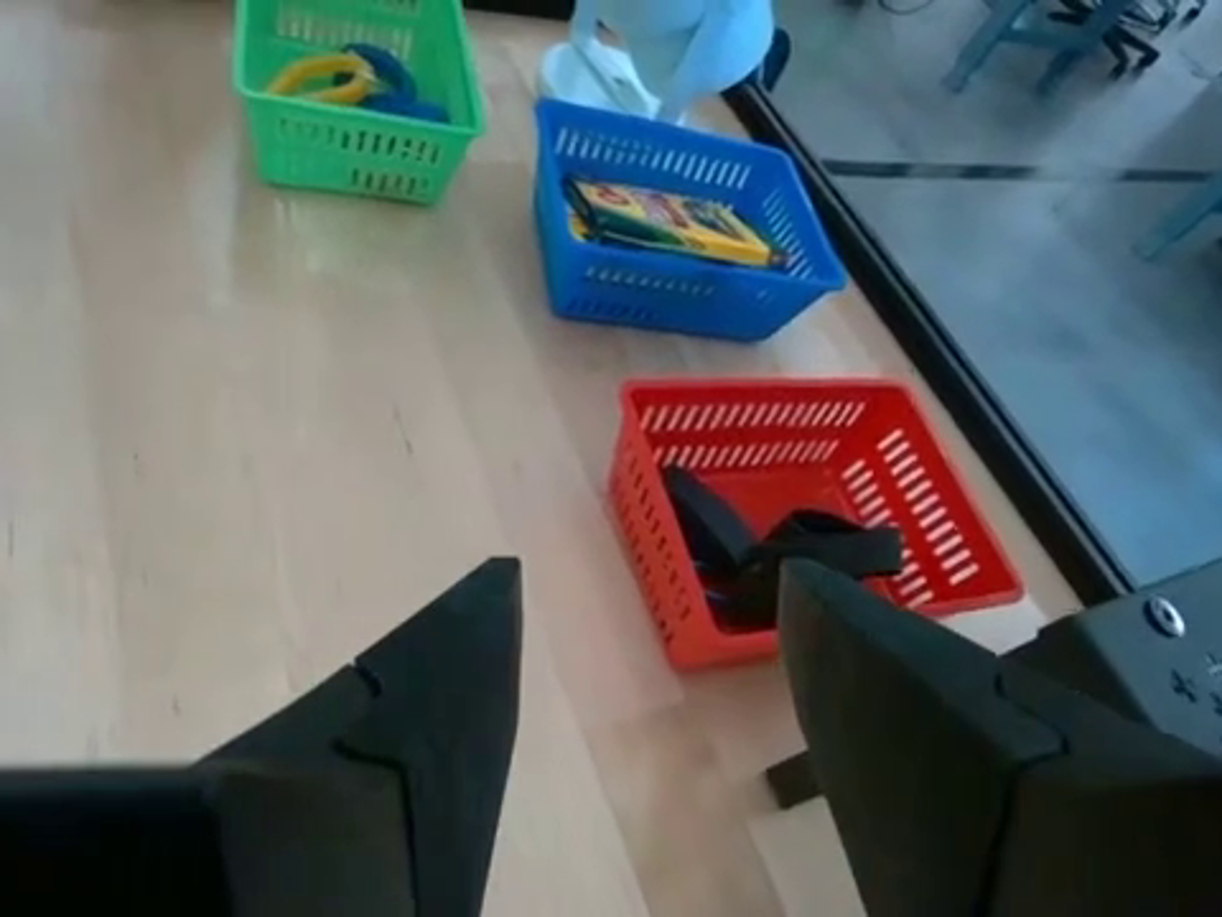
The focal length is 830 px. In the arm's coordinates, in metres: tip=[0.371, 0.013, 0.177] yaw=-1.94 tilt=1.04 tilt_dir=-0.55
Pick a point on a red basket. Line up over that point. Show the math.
Red basket: at (795, 444)
Spot straight below the gripper: (432, 878)
Gap right in the picture ≈ 0.149 m
Gap up in the picture ≈ 0.193 m
Picture right, in the arm's axes = (cos(yaw), sin(yaw)) = (cos(-1.94), sin(-1.94)) = (-0.361, -0.933)
Picture up, in the arm's axes = (-sin(yaw), cos(yaw)) = (0.933, -0.361)
Move = gap right × picture right + gap up × picture up = 0.149 × (-0.361, -0.933) + 0.193 × (0.933, -0.361) = (0.126, -0.209) m
Goal = tip + move = (0.371, 0.013) + (0.126, -0.209) = (0.497, -0.196) m
Distance to move = √(0.126² + (-0.209)²) = 0.244 m
Lined up before moving (within 0.02 m)? 0.244 ≥ 0.02, so no
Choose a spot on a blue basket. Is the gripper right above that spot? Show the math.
Blue basket: at (635, 289)
Spot straight below the gripper: (432, 878)
Gap right in the picture ≈ 0.064 m
Gap up in the picture ≈ 0.258 m
Picture right, in the arm's axes = (cos(yaw), sin(yaw)) = (cos(-1.94), sin(-1.94)) = (-0.361, -0.933)
Picture up, in the arm's axes = (-sin(yaw), cos(yaw)) = (0.933, -0.361)
Move = gap right × picture right + gap up × picture up = 0.064 × (-0.361, -0.933) + 0.258 × (0.933, -0.361) = (0.218, -0.153) m
Goal = tip + move = (0.371, 0.013) + (0.218, -0.153) = (0.589, -0.140) m
Distance to move = √(0.218² + (-0.153)²) = 0.266 m
Lined up (within 0.02 m)? 0.266 ≥ 0.02, so no
